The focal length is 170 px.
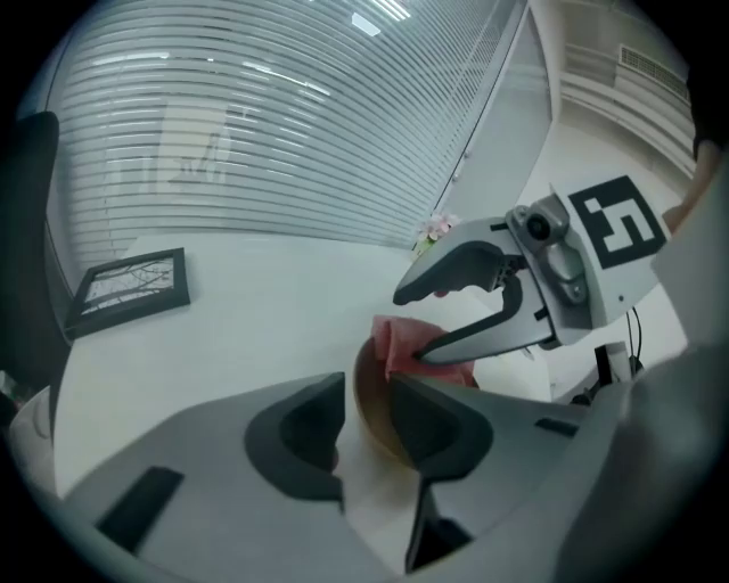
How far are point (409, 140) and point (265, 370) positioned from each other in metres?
0.560

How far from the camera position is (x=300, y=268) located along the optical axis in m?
0.271

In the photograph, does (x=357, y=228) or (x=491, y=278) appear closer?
(x=491, y=278)

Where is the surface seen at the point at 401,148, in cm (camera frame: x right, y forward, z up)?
(9.5, 36.9, 37.2)

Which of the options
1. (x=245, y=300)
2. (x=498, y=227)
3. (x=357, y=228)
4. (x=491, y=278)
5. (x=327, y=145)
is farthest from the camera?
(x=357, y=228)

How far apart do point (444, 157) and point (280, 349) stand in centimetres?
66.4

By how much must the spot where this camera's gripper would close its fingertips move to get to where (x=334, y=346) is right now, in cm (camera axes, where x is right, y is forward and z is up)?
(-4.1, 7.0, -0.8)

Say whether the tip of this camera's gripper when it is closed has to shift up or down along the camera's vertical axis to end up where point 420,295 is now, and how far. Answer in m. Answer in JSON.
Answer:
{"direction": "up", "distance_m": 0.049}

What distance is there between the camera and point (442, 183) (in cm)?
51.4

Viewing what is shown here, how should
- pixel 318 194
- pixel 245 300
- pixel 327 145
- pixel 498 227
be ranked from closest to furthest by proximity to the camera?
1. pixel 498 227
2. pixel 245 300
3. pixel 327 145
4. pixel 318 194

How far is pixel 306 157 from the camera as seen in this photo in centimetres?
28.9

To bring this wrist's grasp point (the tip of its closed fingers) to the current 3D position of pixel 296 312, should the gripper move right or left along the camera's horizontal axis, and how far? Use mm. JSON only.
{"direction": "left", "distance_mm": 89}

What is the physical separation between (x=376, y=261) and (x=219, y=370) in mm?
375

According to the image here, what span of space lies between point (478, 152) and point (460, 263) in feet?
2.307

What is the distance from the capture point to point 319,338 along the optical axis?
0.180 m

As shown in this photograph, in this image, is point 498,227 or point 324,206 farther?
point 324,206

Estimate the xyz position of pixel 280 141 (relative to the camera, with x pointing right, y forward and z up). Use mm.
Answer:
(-159, 244, 281)

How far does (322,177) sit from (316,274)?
0.232 metres

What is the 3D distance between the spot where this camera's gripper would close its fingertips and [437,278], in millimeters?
88

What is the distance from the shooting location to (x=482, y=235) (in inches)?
4.68

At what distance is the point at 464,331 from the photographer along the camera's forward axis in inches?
4.28

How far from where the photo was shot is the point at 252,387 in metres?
0.113

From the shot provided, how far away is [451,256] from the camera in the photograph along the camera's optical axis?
0.429 ft

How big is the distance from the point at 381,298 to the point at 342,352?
0.451ft

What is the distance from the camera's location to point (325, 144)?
0.941 feet

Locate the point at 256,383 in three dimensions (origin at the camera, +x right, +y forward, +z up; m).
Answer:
(-0.089, 0.117, -0.076)

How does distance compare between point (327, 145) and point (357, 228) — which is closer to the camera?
point (327, 145)
